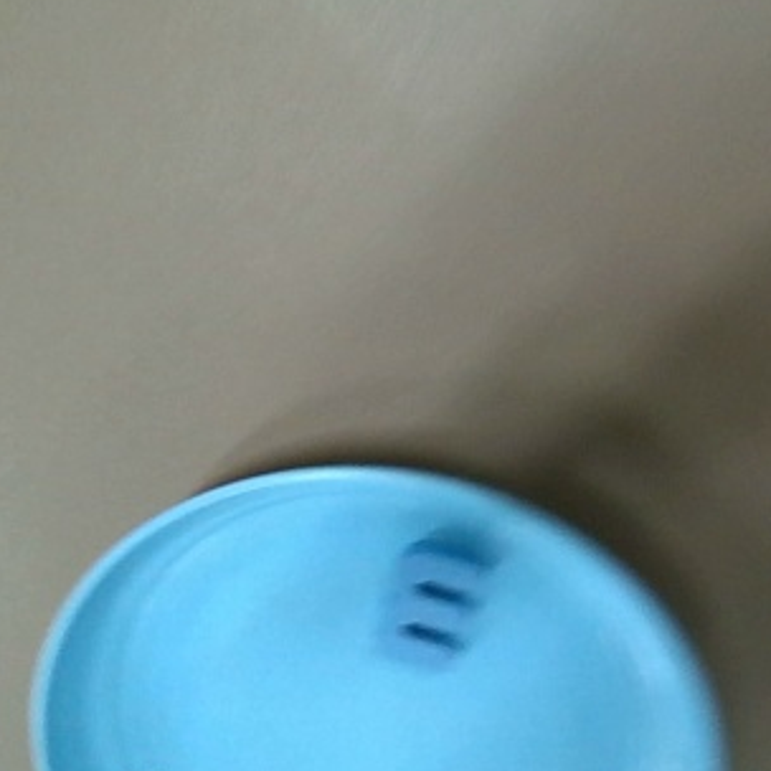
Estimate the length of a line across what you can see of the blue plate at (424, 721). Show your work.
Real size ~ 19.7 cm
Edges: (34, 744), (721, 744)
Size in the image = 721 - 34 = 687 px
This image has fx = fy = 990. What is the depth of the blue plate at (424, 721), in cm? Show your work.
Depth = focal length * real size / size in the image = 990 * 19.7 / 687 = 28.4 cm
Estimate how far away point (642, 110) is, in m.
0.239
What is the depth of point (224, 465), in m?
0.278
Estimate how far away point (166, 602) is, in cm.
28.7
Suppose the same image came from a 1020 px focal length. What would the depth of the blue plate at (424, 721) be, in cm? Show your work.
Depth = focal length * real size / size in the image = 1020 * 19.7 / 687 = 29.2 cm
